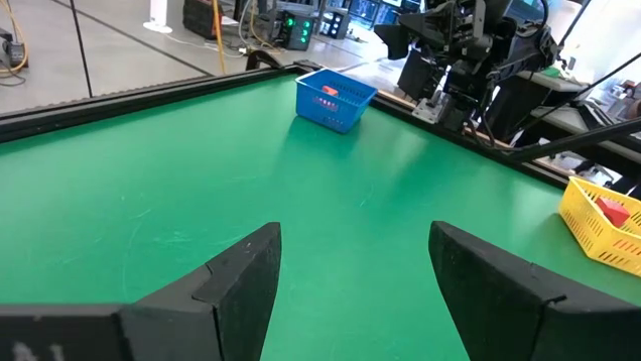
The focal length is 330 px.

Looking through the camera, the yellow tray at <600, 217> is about 40.9 cm away.
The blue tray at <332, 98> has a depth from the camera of 49.9 cm.
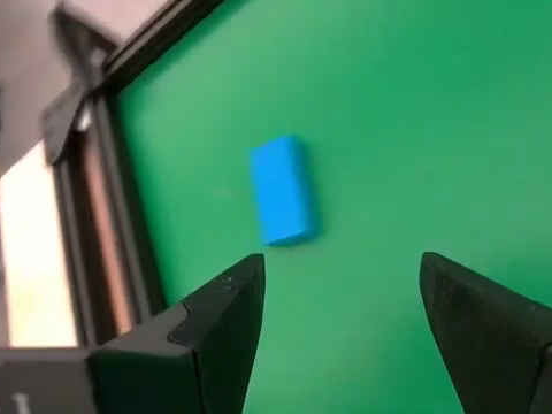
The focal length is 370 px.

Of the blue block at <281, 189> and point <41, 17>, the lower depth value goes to the blue block at <281, 189>.
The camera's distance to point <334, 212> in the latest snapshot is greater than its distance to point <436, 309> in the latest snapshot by 12.2 cm.
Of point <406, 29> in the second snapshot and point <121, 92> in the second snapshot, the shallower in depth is point <406, 29> in the second snapshot.
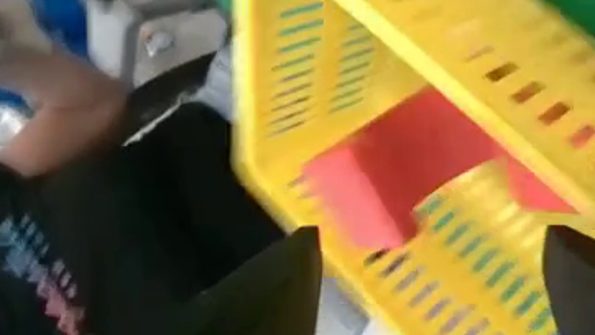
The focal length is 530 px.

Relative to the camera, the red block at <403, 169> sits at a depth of 14.8 cm.
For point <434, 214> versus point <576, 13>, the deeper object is point <434, 214>.
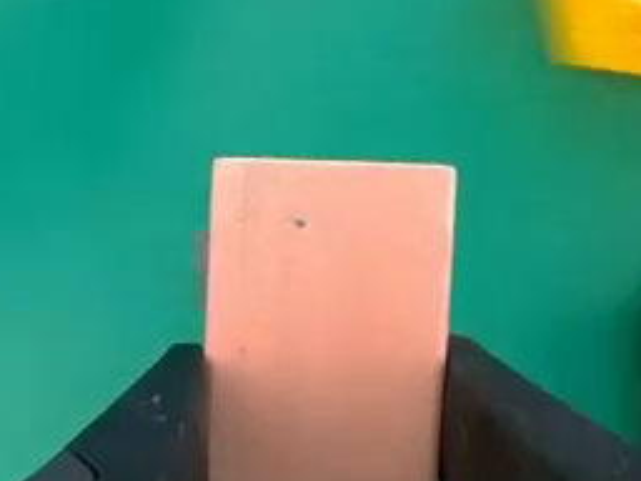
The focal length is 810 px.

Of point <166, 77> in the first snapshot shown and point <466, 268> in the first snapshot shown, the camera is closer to point <466, 268> in the first snapshot shown.
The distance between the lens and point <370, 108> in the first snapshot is 69.0 cm.
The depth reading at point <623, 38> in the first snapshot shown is 254.1 cm.
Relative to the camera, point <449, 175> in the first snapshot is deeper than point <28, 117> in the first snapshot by 21.3 cm.
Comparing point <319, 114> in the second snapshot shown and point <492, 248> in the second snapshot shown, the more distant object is point <319, 114> in the second snapshot shown.
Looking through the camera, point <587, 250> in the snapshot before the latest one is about 8.4 cm away.
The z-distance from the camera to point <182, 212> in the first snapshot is 29.2 cm.
